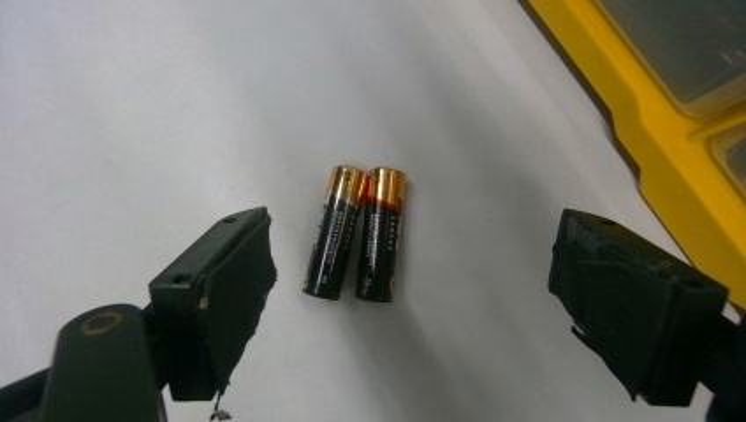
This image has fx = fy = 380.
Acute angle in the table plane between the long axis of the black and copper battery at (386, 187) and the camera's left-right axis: 83 degrees
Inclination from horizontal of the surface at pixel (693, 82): 88 degrees
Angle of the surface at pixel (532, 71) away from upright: 90 degrees
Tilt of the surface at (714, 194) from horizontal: 12 degrees
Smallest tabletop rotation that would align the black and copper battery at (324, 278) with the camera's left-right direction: 77 degrees
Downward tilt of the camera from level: 81 degrees
